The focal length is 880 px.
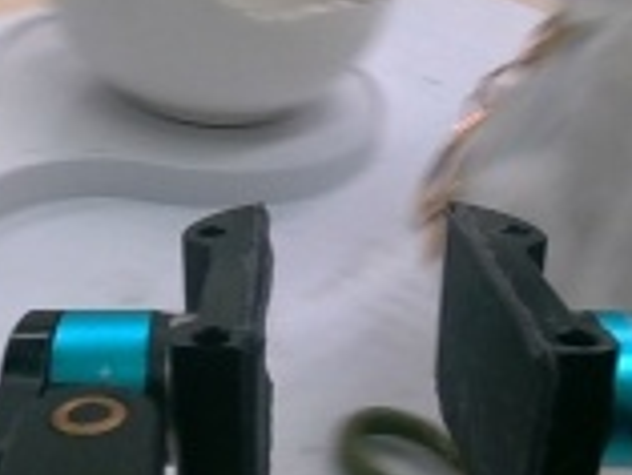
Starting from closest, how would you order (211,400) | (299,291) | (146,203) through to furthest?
1. (211,400)
2. (299,291)
3. (146,203)

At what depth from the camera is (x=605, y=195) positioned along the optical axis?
21.4 cm

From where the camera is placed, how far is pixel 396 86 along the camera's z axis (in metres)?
0.45

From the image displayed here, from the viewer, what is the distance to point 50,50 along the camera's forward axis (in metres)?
0.38

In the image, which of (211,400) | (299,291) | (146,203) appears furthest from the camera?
(146,203)

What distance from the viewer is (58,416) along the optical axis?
0.230 feet

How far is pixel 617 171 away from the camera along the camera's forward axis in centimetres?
21.2

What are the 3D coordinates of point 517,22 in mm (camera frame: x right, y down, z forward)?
(131, -141, 586)

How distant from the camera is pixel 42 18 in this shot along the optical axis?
1.332 feet

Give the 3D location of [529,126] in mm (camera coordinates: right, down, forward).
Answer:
(51, -26, 214)

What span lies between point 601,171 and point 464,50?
324 millimetres

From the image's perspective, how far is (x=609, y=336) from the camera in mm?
81

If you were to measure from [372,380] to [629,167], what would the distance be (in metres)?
0.09

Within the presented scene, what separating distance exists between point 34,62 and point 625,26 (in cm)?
25.1

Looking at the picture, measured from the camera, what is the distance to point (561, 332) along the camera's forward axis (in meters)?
0.08

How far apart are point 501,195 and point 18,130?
0.18 meters

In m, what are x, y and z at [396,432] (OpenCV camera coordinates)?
(0.021, 0.053, 0.234)

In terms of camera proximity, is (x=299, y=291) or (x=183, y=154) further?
(x=183, y=154)

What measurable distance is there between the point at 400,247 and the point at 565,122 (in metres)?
0.12

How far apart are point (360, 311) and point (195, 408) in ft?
0.68

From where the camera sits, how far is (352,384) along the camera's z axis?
0.833ft

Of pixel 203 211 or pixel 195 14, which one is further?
pixel 203 211
